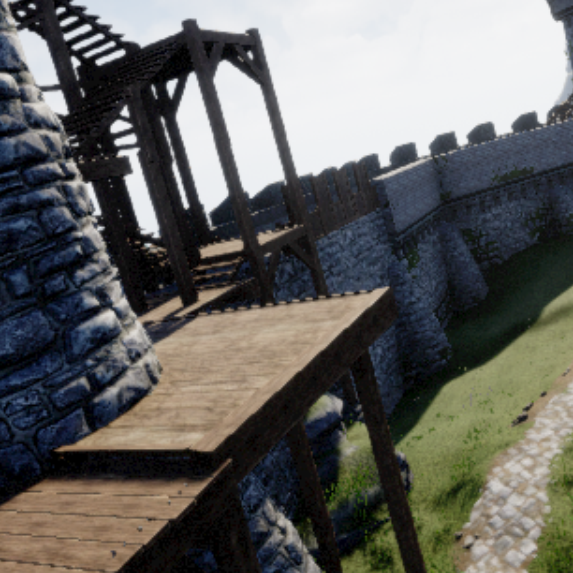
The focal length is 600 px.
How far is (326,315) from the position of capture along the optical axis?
9.73 metres

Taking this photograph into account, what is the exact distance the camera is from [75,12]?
48.5 ft

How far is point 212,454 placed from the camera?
19.7 feet

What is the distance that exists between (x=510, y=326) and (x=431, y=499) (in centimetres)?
1395

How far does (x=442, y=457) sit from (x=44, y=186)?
13369 mm

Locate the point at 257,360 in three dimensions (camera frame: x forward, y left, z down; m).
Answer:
(8.47, 0.36, 0.98)

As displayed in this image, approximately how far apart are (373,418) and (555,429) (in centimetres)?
802

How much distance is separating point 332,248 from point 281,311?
38.6 feet

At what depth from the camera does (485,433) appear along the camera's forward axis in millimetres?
16166

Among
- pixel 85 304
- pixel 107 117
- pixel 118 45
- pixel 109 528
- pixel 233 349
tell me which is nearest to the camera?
pixel 109 528

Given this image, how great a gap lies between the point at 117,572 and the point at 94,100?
11.6 meters

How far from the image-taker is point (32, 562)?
5413mm

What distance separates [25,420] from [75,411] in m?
0.55

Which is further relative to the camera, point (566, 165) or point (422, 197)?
point (566, 165)

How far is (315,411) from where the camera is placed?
1618 centimetres

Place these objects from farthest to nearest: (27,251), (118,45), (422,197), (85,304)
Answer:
(422,197) → (118,45) → (85,304) → (27,251)

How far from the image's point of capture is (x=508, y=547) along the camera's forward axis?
1206 centimetres

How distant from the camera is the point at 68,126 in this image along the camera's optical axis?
1329cm

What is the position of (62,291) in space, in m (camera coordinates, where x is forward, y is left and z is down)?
(8.01, 2.80, 0.01)

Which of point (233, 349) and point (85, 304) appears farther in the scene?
point (233, 349)

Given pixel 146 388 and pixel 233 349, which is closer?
pixel 146 388

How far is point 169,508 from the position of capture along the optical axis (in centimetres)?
557

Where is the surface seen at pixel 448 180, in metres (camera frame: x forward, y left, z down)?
(33.10, -9.35, -6.14)
